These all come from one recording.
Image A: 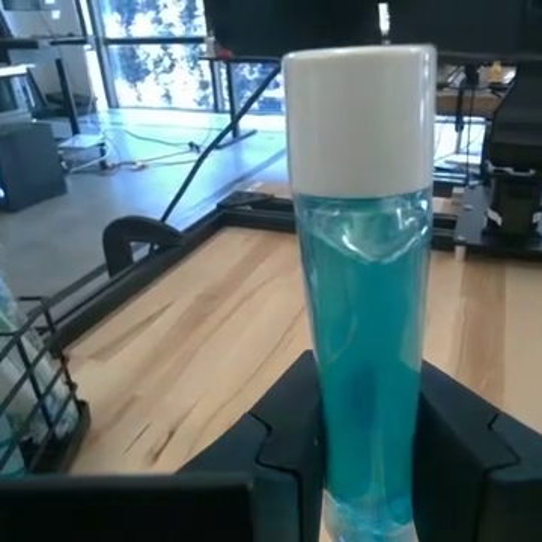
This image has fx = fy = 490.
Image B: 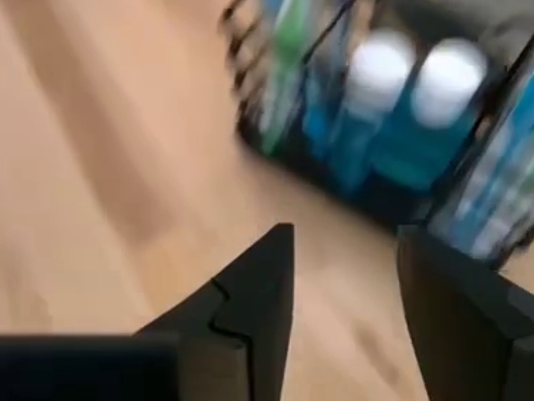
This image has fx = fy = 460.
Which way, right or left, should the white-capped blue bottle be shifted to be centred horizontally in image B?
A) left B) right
A) left
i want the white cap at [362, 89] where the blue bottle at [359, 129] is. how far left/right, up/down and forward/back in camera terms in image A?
left by 0.0 centimetres, down by 0.4 centimetres, forward by 0.2 centimetres
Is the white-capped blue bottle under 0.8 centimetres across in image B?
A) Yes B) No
B) No
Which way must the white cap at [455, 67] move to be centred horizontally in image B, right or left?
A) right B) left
B) left
